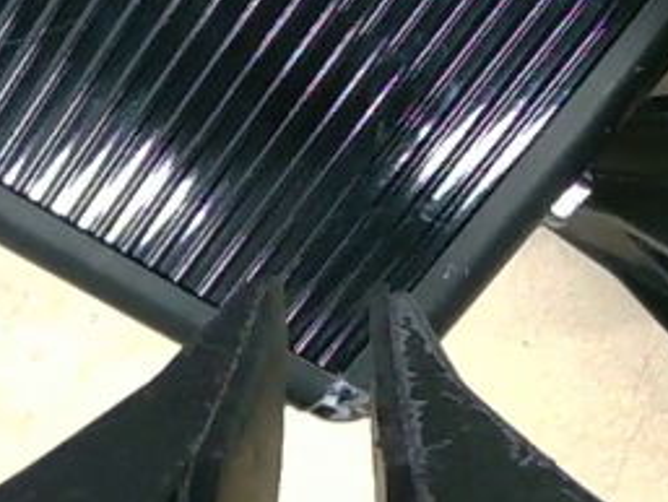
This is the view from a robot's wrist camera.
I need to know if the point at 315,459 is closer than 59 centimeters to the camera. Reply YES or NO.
YES
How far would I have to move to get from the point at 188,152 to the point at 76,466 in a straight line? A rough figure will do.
roughly 10 centimeters
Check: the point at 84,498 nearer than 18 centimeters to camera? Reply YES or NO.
YES
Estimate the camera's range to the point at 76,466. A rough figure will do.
roughly 9 centimeters
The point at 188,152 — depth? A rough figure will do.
roughly 18 centimeters
